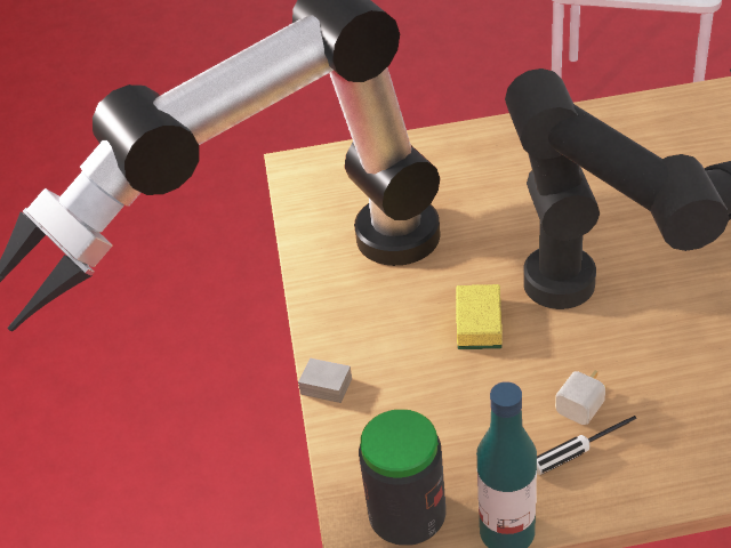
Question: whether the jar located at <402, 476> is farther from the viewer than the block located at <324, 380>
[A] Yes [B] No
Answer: [B] No

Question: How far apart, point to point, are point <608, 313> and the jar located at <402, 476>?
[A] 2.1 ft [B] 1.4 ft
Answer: [B] 1.4 ft

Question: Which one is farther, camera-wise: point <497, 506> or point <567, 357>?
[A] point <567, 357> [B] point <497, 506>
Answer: [A] point <567, 357>

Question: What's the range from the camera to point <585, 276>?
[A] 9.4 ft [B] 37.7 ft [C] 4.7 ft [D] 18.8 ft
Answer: [C] 4.7 ft

